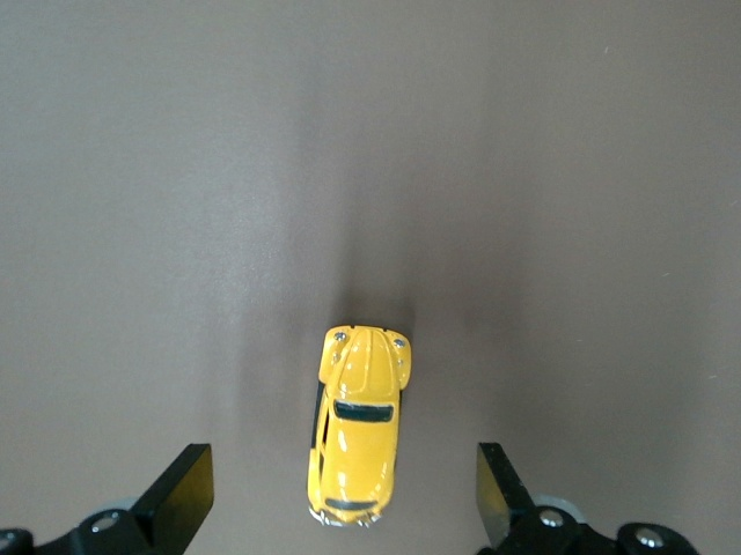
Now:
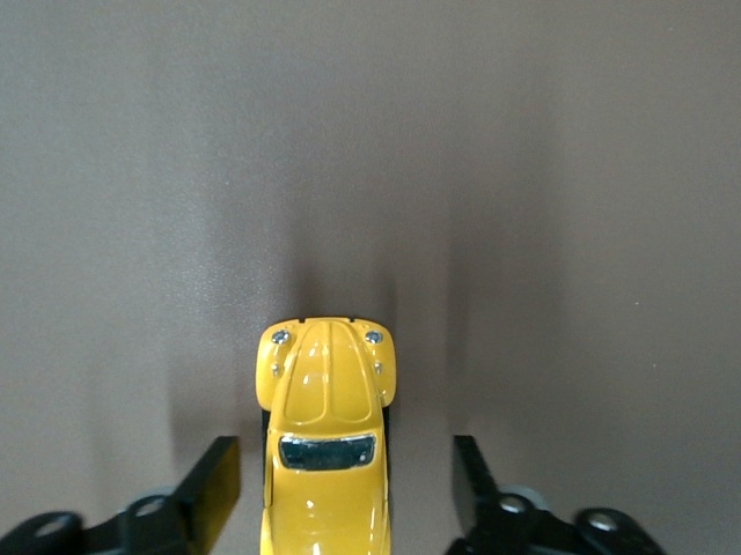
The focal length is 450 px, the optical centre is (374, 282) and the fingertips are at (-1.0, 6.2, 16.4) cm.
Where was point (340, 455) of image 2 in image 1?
[371, 415]
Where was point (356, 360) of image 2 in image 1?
[386, 356]
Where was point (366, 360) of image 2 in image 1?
[393, 357]
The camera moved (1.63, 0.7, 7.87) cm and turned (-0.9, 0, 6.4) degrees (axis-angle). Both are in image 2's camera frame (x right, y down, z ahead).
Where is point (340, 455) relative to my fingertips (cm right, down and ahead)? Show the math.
Same point in image 1: (371, 415)
Lens distortion: small
Corrected for the turn = (371, 415) rotated by (0.9, 0, -6.4) degrees = (385, 407)
Disparity in y = 407 − 455 = -48 px
Pixels from centre = 407 − 282 = 125 px
Depth = (focal length × move down − pixels from centre × move ahead) / disparity = (450 × 0.7 − 125 × 7.87) / (-48) = (315 − 983.75) / (-48) = -668.75 / (-48) = 13.9 cm
Right of the camera = (x − centre x) × depth / focal length = (340 − 374) × 13.9 / 450 = -1.1 cm
Down from the camera = (y − centre y) × depth / focal length = (455 − 282) × 13.9 / 450 = 5.3 cm
From the fingertips = (right, down, depth) − fingertips = (-1.1, 5.3, 13.9) − (-1.0, 6.2, 16.4) = (-0.1, -0.9, -2.5) cm
If I closed now, would that point be between the fingertips? maybe
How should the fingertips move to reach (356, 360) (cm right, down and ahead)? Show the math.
Same point in image 1: (386, 356)
Lens distortion: small
Corrected for the turn = (386, 356) rotated by (0.9, 0, -6.4) degrees = (394, 347)
Disparity in x = 394 − 356 = 38 px
Pixels from centre = 394 − 374 = 20 px
Depth = (focal length × move right − pixels from centre × move ahead) / disparity = (450 × 1.63 − 20 × 7.87) / 38 = (733.5 − 157.4) / 38 = 576.1 / 38 = 15.2 cm
Right of the camera = (x − centre x) × depth / focal length = (356 − 374) × 15.2 / 450 = -0.6 cm
Down from the camera = (y − centre y) × depth / focal length = (360 − 282) × 15.2 / 450 = 2.6 cm
From the fingertips = (right, down, depth) − fingertips = (-0.6, 2.6, 15.2) − (-1.0, 6.2, 16.4) = (0.4, -3.6, -1.2) cm
If I closed now, would that point be between the fingertips? no
